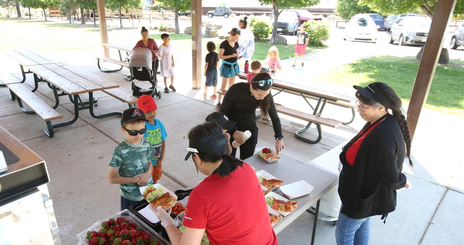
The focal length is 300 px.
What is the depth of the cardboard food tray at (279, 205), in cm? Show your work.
Edge pixels: (264, 195), (296, 208)
Real size ≈ 28.2 cm
Apparent size = √((296 − 264)² + (208 − 195)²) = 35 px
Distance = focal length × real size ÷ apparent size = 300 × 28.2 ÷ 35 = 241.7 cm
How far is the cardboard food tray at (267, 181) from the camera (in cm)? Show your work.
Edge pixels: (256, 172), (280, 186)
Real size ≈ 26.0 cm
Apparent size = √((280 − 256)² + (186 − 172)²) = 28 px
Distance = focal length × real size ÷ apparent size = 300 × 26.0 ÷ 28 = 278.6 cm
